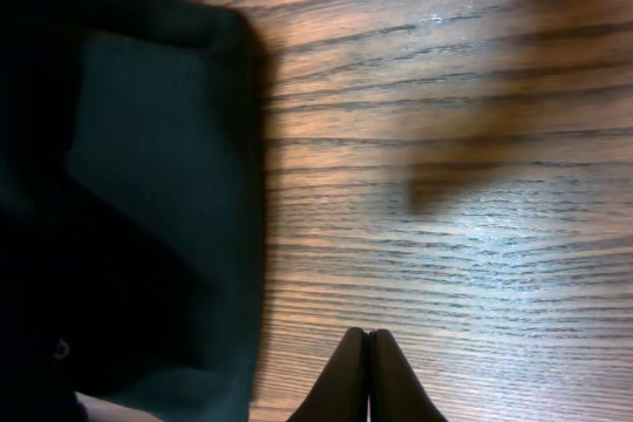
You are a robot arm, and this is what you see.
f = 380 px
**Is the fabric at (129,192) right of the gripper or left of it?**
left

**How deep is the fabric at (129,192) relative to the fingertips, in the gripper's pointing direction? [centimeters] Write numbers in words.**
four centimetres

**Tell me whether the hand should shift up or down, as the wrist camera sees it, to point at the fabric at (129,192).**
up

